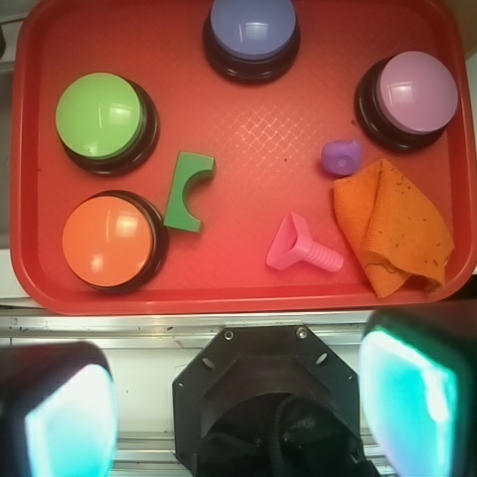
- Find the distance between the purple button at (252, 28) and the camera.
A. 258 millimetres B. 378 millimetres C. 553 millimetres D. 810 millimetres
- A
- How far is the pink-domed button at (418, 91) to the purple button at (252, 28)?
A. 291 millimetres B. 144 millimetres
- B
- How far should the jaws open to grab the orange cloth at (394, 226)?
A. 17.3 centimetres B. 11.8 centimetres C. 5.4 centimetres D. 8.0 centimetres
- D
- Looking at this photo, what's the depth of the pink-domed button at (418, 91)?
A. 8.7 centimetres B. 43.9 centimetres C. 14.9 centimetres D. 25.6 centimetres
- D
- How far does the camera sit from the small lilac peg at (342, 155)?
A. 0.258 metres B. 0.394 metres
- A
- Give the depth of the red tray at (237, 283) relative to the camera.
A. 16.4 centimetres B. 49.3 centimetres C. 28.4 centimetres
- C
